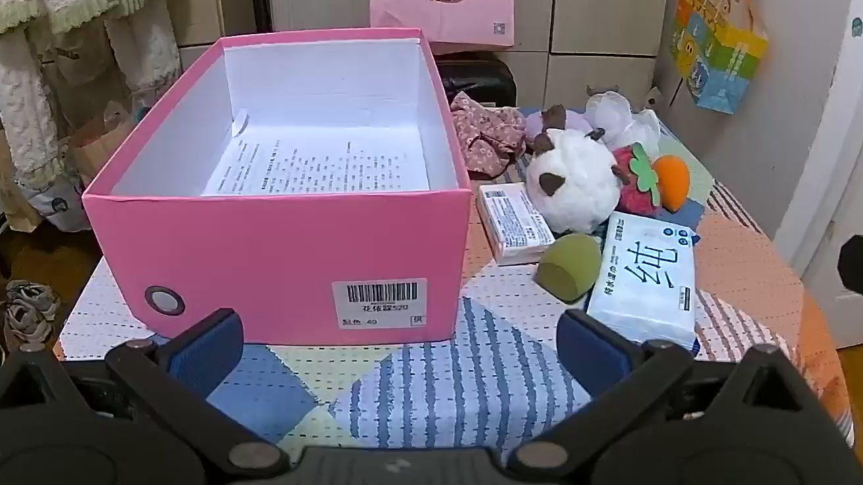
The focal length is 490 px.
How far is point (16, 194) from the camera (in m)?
1.127
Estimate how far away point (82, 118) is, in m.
1.275
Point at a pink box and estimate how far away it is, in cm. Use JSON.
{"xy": [201, 228], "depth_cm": 22.8}
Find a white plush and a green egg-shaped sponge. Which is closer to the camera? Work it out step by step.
White plush: at (587, 195), depth: about 33.6 cm
Green egg-shaped sponge: at (569, 269), depth: about 29.6 cm
Comparison: 29.6 < 33.6
Answer: green egg-shaped sponge
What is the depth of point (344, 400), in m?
0.250
